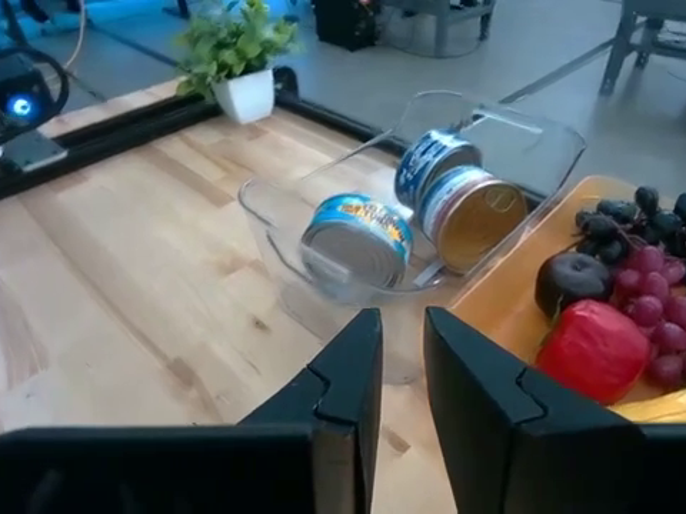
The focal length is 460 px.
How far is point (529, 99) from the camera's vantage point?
2698 millimetres

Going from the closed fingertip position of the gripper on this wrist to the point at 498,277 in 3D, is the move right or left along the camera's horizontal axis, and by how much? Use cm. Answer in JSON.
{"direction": "right", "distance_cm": 9.2}

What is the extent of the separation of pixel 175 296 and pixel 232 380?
0.109 m

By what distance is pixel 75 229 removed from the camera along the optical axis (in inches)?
19.32

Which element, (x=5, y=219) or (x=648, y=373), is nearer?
(x=648, y=373)

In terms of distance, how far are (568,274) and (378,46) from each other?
11.668ft

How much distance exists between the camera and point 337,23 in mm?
3461

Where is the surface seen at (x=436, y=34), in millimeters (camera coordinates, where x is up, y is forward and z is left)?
(1591, 3268, -674)

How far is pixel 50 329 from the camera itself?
0.388 m

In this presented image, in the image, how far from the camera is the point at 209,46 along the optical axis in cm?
57.3

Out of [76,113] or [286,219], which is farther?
[76,113]

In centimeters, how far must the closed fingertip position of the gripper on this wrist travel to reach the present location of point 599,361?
21.6

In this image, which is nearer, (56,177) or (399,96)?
(56,177)

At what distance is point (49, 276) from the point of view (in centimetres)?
43.9

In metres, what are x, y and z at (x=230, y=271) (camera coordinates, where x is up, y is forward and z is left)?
(-0.013, 0.427, 0.101)

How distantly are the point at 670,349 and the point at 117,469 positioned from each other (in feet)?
1.152

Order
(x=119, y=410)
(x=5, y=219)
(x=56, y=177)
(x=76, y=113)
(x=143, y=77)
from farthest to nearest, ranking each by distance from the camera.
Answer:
(x=143, y=77), (x=76, y=113), (x=56, y=177), (x=5, y=219), (x=119, y=410)

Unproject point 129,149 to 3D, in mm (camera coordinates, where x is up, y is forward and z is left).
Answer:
(141, 618, 278)

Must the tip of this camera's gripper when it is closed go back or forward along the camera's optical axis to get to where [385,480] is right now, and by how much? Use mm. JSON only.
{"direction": "forward", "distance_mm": 170}

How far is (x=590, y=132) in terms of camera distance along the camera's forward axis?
2370 mm

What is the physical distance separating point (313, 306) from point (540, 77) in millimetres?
3068

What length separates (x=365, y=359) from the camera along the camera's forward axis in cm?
7.8

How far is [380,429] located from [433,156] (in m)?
0.233

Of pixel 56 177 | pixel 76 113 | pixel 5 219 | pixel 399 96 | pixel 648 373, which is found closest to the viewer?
pixel 648 373

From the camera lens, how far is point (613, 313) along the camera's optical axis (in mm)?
288

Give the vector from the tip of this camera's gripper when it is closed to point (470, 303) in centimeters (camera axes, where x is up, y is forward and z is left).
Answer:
(-1.3, 19.6, -6.9)

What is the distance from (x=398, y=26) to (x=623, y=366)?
3716 mm
